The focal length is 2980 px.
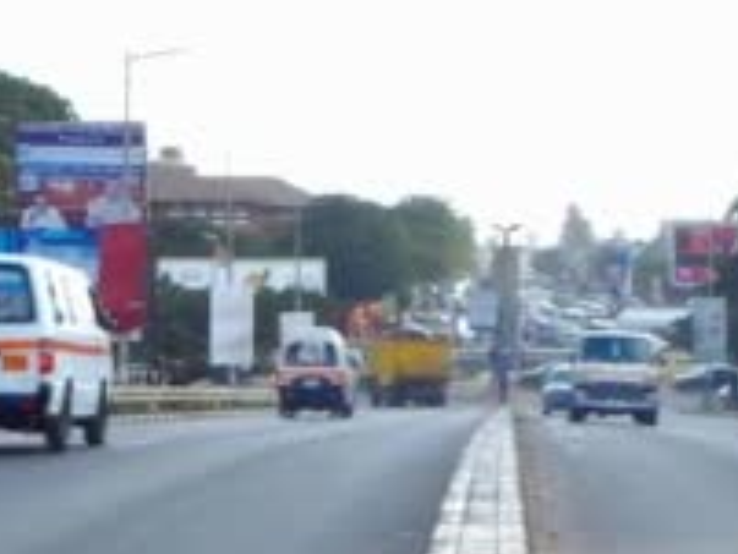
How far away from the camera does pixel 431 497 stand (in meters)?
21.1

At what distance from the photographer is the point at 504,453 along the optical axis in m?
29.2

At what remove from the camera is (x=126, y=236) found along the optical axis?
2533 inches

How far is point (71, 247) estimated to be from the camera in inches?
2434

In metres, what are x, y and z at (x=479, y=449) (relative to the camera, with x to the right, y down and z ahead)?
(1.11, 1.74, 30.16)

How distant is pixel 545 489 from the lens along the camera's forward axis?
23232mm

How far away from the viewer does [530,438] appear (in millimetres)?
37649

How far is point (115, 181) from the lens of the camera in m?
64.3

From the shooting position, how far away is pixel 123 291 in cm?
6557

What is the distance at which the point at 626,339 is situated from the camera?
56.5 metres
